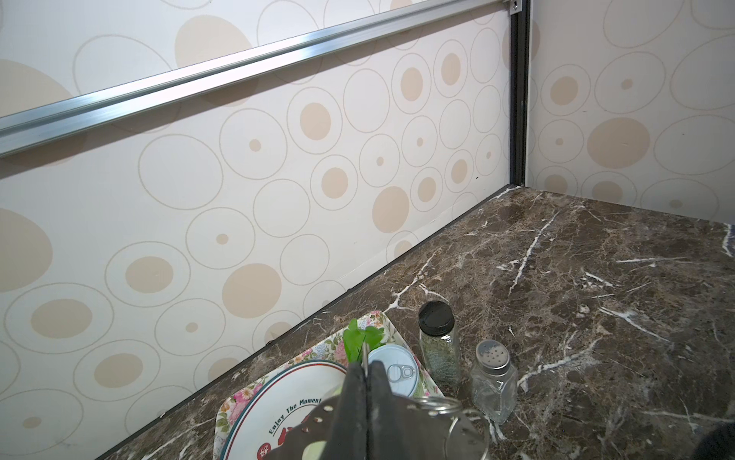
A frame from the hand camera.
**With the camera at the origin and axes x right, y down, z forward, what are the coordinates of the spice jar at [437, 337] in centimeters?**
(8.7, 11.9, 30.4)

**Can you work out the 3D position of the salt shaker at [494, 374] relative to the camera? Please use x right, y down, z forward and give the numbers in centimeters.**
(13.4, 13.9, 26.5)

